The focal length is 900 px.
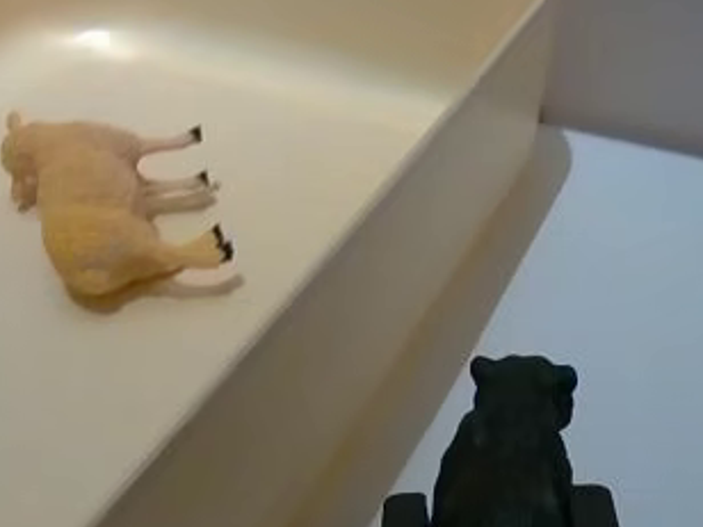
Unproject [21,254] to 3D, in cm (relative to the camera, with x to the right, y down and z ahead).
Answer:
(-10.7, -0.2, 31.4)

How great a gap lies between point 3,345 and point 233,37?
0.17 m

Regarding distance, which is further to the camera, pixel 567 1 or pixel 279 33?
pixel 279 33

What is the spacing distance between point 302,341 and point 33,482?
113 mm

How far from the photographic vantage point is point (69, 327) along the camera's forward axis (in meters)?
0.29

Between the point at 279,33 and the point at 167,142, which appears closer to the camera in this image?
the point at 167,142

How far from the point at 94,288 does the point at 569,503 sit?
0.18m

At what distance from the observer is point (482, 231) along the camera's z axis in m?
0.31

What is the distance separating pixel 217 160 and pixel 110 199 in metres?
0.07

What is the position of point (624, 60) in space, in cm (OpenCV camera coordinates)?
(10.3, -7.7, 33.6)

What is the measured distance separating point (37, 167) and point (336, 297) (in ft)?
0.54

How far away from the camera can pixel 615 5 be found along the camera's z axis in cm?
32.5

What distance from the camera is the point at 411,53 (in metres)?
0.36

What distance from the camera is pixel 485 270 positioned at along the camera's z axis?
11.49 inches

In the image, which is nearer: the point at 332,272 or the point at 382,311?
the point at 332,272

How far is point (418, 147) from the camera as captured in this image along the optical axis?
202mm

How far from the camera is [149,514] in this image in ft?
0.46

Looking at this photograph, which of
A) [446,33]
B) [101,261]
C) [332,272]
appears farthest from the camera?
[446,33]

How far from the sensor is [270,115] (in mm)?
370

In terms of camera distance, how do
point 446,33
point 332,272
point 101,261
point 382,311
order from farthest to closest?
point 446,33, point 101,261, point 382,311, point 332,272

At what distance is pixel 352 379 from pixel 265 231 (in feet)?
0.36

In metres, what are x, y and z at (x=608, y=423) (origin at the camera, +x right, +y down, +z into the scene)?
(0.072, 0.045, 0.243)

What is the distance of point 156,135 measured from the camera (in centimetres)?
36.4
